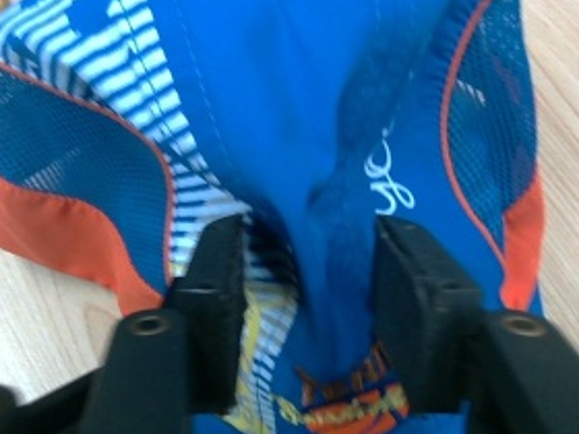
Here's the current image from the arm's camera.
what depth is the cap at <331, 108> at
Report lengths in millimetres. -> approx. 84 mm
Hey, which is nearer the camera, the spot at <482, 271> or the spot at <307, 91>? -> the spot at <307, 91>
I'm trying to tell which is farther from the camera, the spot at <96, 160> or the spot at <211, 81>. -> the spot at <96, 160>
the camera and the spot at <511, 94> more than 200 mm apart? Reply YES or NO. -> NO
